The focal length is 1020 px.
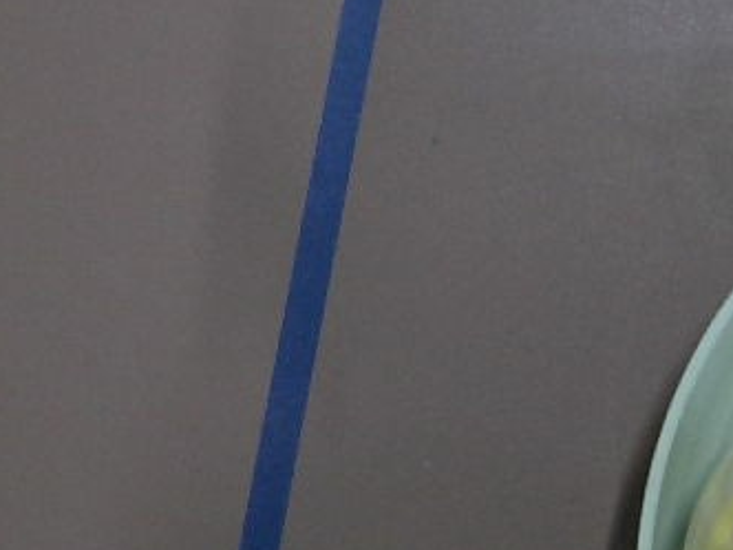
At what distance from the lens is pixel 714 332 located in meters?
0.21

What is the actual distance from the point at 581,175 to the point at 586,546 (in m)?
0.09

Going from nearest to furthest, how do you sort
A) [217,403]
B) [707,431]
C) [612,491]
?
[707,431], [612,491], [217,403]

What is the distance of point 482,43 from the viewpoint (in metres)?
0.26

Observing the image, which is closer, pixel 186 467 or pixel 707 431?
pixel 707 431

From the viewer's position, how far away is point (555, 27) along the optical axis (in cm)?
25.7

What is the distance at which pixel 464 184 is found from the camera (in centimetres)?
25.7

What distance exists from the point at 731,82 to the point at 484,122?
0.06m

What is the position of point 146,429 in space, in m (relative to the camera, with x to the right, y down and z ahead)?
(-0.055, 0.039, 0.267)

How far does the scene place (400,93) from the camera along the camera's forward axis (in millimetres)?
262

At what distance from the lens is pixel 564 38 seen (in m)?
0.26

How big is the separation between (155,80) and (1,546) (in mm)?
126

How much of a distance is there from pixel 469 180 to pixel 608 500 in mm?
87

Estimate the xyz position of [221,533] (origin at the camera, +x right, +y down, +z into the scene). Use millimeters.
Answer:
(-36, 64, 262)

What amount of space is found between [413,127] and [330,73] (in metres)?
0.03

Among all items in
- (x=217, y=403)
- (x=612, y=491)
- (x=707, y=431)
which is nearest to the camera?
(x=707, y=431)

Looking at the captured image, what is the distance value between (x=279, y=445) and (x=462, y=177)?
0.267ft

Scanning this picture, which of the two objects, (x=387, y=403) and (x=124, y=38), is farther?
(x=124, y=38)

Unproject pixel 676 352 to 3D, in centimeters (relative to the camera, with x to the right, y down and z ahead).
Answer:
(7.6, 1.9, 24.4)

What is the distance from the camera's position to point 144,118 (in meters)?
0.27

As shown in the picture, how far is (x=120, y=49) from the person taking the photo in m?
0.28

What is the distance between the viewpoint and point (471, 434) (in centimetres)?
25.2

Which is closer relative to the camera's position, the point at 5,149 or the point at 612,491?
the point at 612,491
